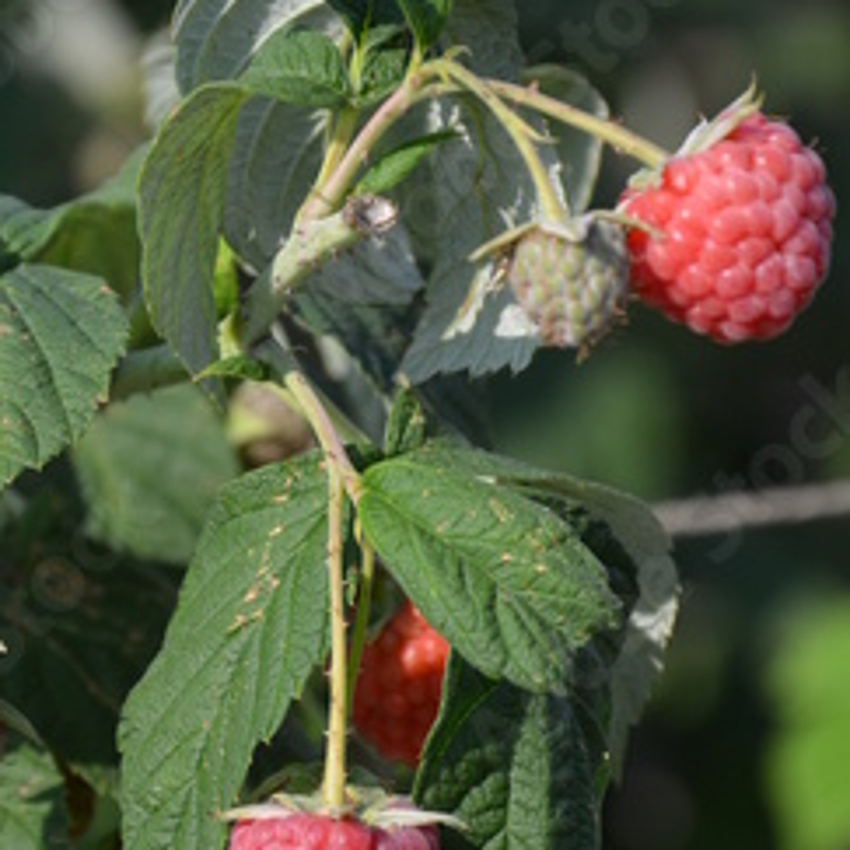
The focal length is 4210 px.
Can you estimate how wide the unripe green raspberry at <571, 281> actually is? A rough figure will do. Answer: ~11 mm
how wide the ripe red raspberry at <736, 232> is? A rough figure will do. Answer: ~18 mm
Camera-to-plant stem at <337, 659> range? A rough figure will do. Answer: ~381 mm
